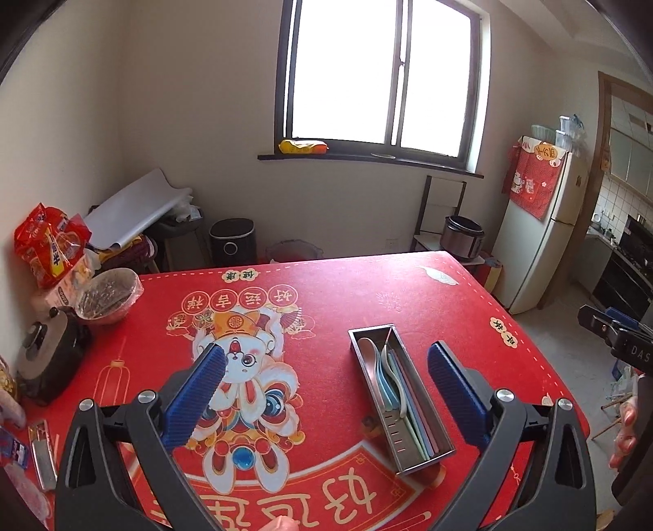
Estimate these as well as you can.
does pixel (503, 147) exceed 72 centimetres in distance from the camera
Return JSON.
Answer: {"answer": true}
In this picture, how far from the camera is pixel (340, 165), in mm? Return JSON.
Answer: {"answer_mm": 1281}
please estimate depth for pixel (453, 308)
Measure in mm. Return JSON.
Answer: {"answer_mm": 591}
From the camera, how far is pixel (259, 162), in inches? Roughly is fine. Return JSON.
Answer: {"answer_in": 46}
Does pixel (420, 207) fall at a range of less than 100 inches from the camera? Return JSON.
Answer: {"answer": true}
